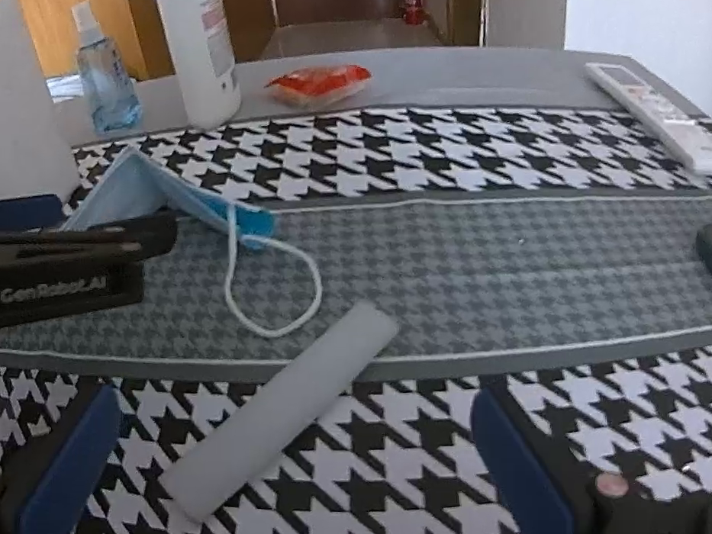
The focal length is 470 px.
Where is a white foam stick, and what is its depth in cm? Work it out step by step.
Position in the image: (307, 387)
Edge pixels: (262, 386), (300, 430)
Apparent size = √((300 - 262)² + (430 - 386)²) = 58 px
Physical size ≈ 2.1 cm
Distance = focal length × physical size / apparent size = 470 × 2.1 / 58 = 17.0 cm
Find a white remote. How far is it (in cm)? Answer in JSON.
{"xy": [655, 108], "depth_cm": 27.7}
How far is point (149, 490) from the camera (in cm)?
15.0
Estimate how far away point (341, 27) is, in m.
3.31
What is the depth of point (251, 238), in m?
0.24
